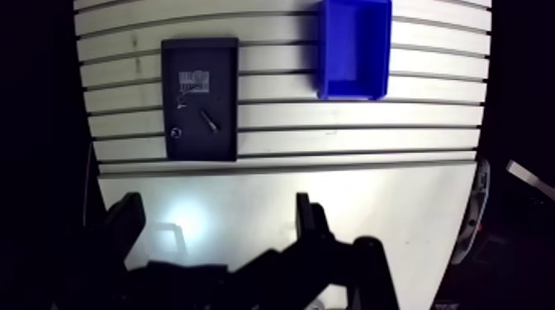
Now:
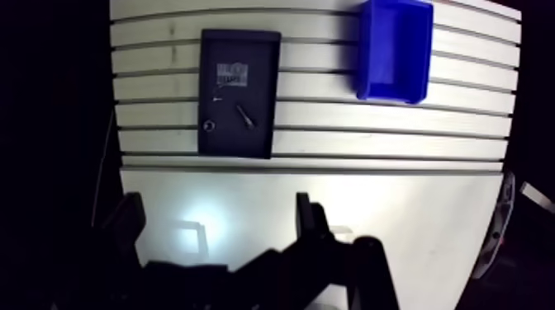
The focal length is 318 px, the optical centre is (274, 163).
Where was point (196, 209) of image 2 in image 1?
[171, 211]
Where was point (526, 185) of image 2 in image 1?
[513, 163]
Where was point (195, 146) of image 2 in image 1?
[164, 152]
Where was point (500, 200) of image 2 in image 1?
[475, 189]
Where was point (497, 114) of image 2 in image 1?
[468, 103]
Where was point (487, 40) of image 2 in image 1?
[455, 30]
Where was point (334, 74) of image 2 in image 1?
[295, 74]
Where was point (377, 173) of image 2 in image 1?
[343, 168]
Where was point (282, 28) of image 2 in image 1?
[241, 33]
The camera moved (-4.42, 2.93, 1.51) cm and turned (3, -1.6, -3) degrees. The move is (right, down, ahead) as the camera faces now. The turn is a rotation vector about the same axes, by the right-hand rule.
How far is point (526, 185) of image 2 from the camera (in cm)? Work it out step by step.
Match in image 1: (513, 163)
Lens distortion: too large to triangulate
Depth ≈ 162.1 cm
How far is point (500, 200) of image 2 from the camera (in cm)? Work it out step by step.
Match in image 1: (475, 189)
Lens distortion: too large to triangulate
Depth ≈ 58.1 cm
